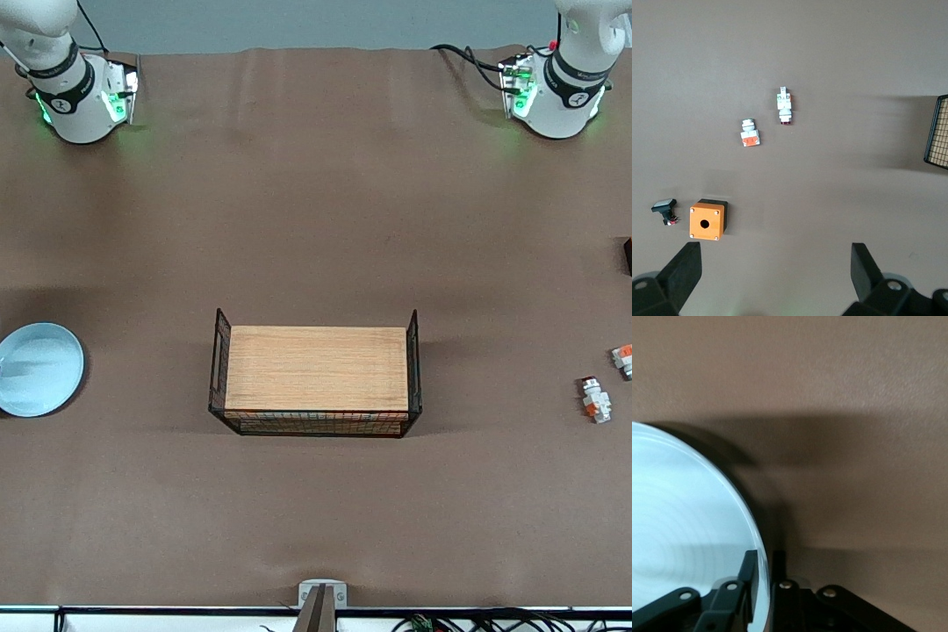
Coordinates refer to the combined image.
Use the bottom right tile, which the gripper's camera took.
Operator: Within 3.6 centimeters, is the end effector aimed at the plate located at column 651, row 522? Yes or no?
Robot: no
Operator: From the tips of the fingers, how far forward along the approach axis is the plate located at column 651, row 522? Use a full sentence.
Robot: The fingertips would draw even with the plate located at column 651, row 522 after a forward move of 15 millimeters.
